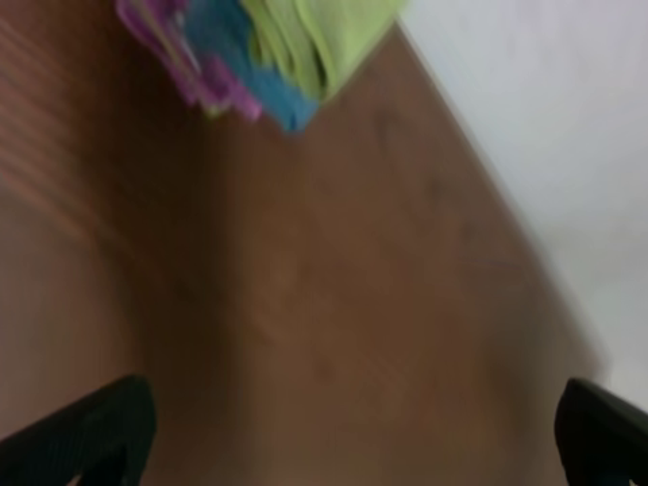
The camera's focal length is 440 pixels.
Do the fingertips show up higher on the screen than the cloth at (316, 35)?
No.
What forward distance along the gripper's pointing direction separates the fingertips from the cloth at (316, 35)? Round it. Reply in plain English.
Approx. 18 centimetres.
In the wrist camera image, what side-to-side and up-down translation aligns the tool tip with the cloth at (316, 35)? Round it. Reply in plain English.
It needs 2 centimetres to the left and 7 centimetres up.
